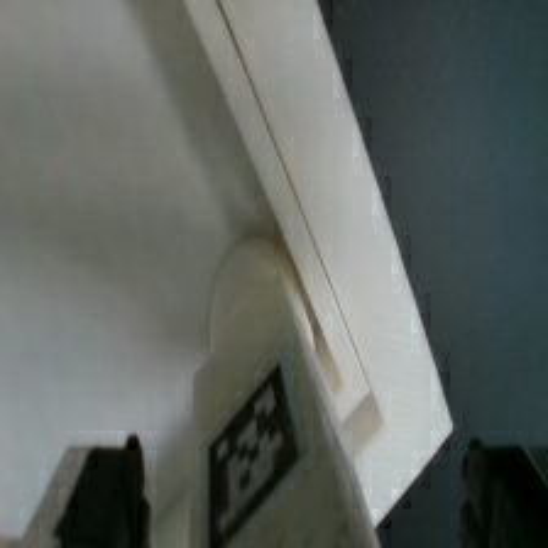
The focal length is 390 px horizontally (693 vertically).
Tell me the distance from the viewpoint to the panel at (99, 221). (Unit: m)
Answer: It's roughly 0.127 meters from the lens.
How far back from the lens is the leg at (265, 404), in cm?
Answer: 8.5 centimeters from the camera.
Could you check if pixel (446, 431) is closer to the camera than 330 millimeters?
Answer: yes
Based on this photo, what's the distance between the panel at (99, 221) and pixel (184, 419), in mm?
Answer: Somewhere around 51 millimeters.
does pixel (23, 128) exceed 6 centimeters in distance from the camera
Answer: yes
